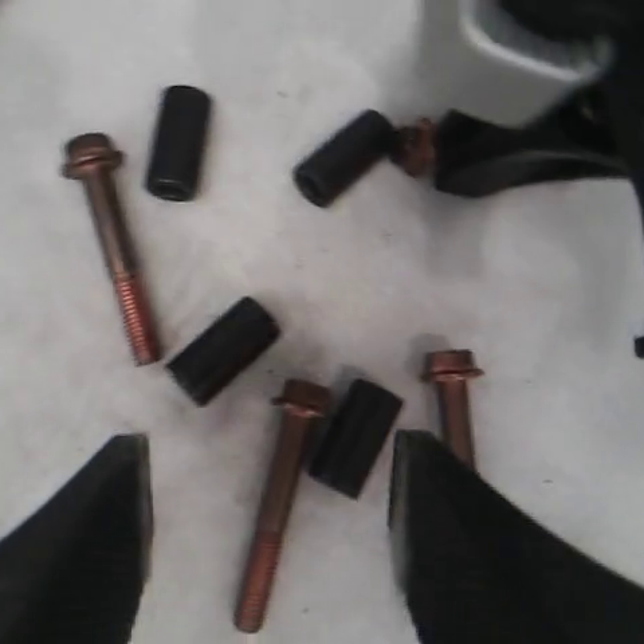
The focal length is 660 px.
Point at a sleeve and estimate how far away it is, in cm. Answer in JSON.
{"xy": [356, 438], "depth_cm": 20.2}
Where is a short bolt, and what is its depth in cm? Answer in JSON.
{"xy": [452, 401], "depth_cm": 21.5}
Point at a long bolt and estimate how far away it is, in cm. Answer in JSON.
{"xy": [116, 242], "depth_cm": 20.5}
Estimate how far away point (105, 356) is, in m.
0.210
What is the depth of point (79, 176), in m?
0.209
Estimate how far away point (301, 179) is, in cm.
22.2
